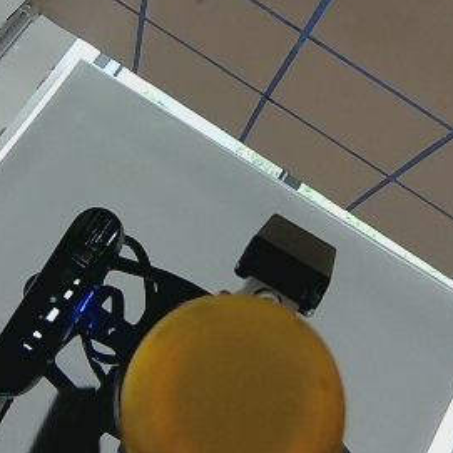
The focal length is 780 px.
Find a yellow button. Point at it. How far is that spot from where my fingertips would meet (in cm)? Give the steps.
Where the fingertips would meet: pixel (293, 416), depth ≈ 16.0 cm
Yellow button: pixel (229, 393), depth ≈ 13.4 cm
Forward = object depth - fingertip depth = 13.4 - 16.0 = -2.6 cm
Right of the fingertips ≈ -1.3 cm
Down from the fingertips ≈ -1.3 cm
Straight-line distance = √(forward² + right² + down²) = √((-2.6)² + (-1.3)² + (-1.3)²) = 3.2 cm
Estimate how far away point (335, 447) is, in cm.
13.3
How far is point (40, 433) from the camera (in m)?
0.13
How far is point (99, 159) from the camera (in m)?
2.36
